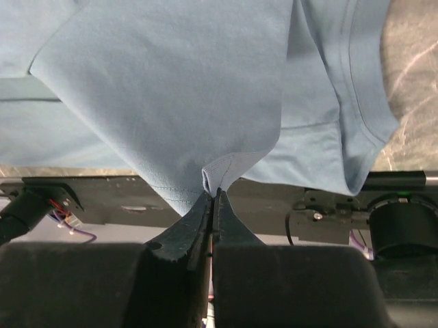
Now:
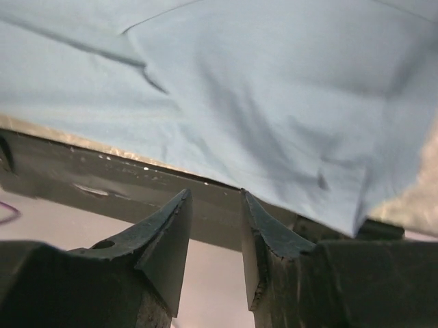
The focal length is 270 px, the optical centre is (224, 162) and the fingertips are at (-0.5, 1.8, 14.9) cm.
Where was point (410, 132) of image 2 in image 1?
[363, 72]
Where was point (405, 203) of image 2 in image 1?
[406, 147]
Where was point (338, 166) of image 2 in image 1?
[309, 131]
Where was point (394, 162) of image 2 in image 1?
[365, 108]
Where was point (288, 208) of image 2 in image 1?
[288, 183]
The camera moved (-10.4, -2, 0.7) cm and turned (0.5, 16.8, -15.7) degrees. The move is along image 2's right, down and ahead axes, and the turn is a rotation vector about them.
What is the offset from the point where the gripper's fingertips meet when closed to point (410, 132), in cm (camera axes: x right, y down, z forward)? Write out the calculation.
In image 1: (363, 72)
Lens distortion: small
Without the rotation = (363, 72) rotated by (-0.5, -16.8, 15.7) degrees = (290, 110)
Disparity in x = 290 − 410 = -120 px
Pixels from centre = 290 − 224 = 66 px
Depth = (focal length × move right − pixels from centre × move ahead) ÷ disparity = (270 × (-10.4) − 66 × 0.7) ÷ (-120) = (-2808 − 46.2) ÷ (-120) = -2854.2 ÷ (-120) = 23.8 cm
Right of the camera ≈ 16.7 cm
Down from the camera ≈ -2.7 cm
Offset = (right, down, depth) − fingertips = (16.7, -2.7, 23.8) − (-0.5, 1.8, 14.9) = (17.2, -4.5, 8.9) cm
Is that point where the fingertips would close? no
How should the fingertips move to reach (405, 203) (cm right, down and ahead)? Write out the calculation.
In image 1: (406, 147)
Lens distortion: small
Without the rotation = (406, 147) rotated by (-0.5, -16.8, 15.7) degrees = (306, 185)
Disparity in x = 306 − 405 = -99 px
Pixels from centre = 306 − 224 = 82 px
Depth = (focal length × move right − pixels from centre × move ahead) ÷ disparity = (270 × (-10.4) − 82 × 0.7) ÷ (-99) = (-2808 − 57.4) ÷ (-99) = -2865.4 ÷ (-99) = 28.9 cm
Right of the camera ≈ 19.6 cm
Down from the camera ≈ 4.5 cm
Offset = (right, down, depth) − fingertips = (19.6, 4.5, 28.9) − (-0.5, 1.8, 14.9) = (20.1, 2.7, 14.0) cm
Is that point where the fingertips would close? no
